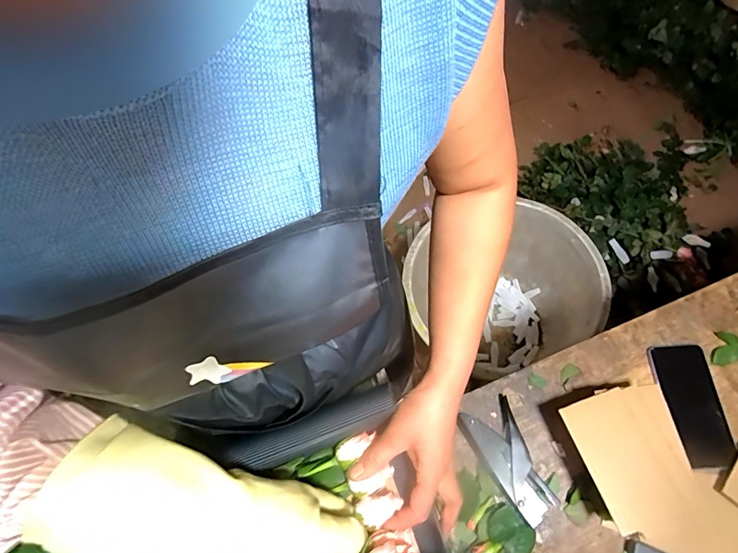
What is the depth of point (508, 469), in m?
0.501
